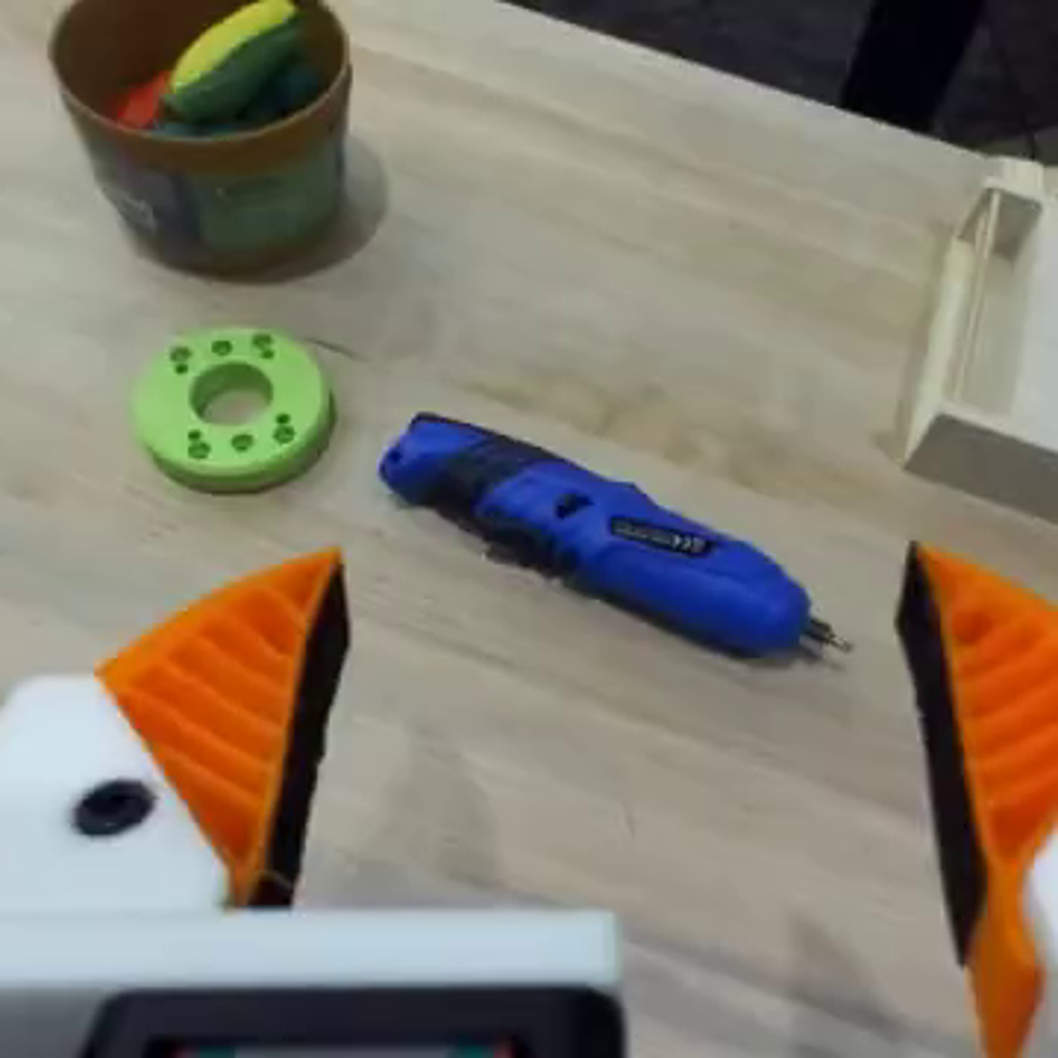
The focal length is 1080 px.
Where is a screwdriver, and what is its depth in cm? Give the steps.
Pixel: (603, 536)
Endpoints: (391, 444), (834, 639)
Apparent size = √((834 - 391)² + (639 - 444)²) = 484 px
True size ≈ 22.2 cm
Distance = focal length × true size / apparent size = 1080 × 22.2 / 484 = 49.5 cm
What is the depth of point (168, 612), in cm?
47.1
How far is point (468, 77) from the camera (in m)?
0.679
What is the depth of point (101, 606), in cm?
46.9
